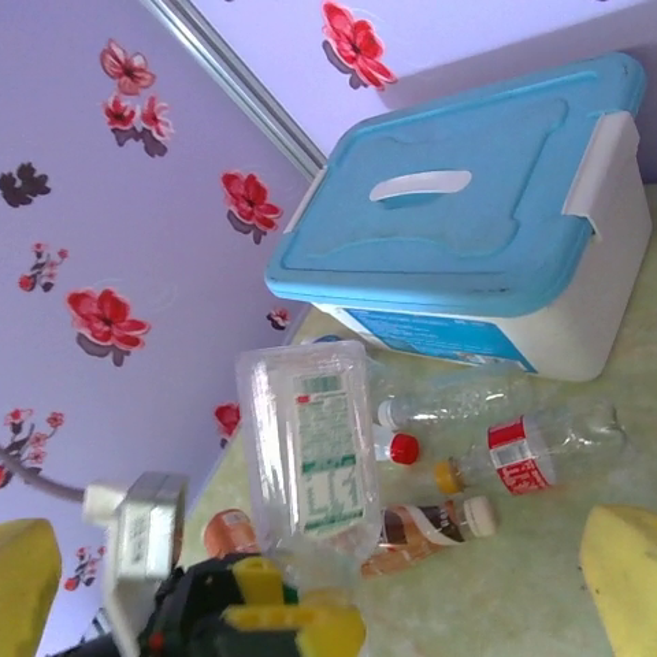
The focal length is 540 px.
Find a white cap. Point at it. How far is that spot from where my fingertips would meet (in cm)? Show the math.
Where the fingertips would meet: pixel (319, 538), depth ≈ 9.3 cm
White cap: pixel (479, 516), depth ≈ 44.6 cm
Ahead = object depth − fingertip depth = 44.6 − 9.3 = 35.3 cm
Right of the fingertips ≈ 14.2 cm
Down from the fingertips ≈ 12.1 cm
Straight-line distance = √(ahead² + right² + down²) = √(35.3² + 14.2² + 12.1²) = 39.9 cm
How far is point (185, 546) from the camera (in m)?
0.71
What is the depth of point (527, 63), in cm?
51.6
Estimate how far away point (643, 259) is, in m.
0.50
